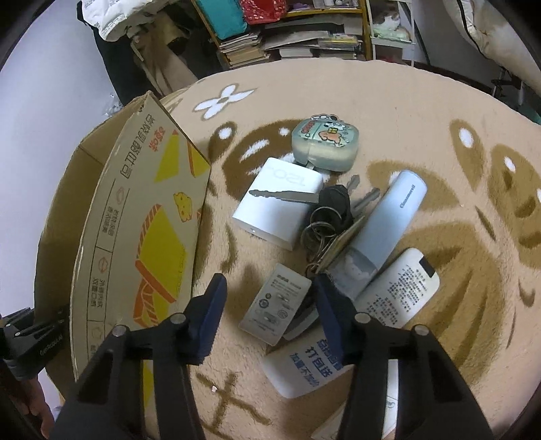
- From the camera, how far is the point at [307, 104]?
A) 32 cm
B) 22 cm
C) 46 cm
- B)
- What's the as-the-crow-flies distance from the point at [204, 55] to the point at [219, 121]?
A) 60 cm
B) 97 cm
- B)
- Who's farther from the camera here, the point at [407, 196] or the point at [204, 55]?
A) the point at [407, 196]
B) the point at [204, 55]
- B)
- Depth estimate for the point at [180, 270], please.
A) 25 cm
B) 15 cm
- B)
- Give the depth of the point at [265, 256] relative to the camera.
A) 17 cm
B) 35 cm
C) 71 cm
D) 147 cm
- A)
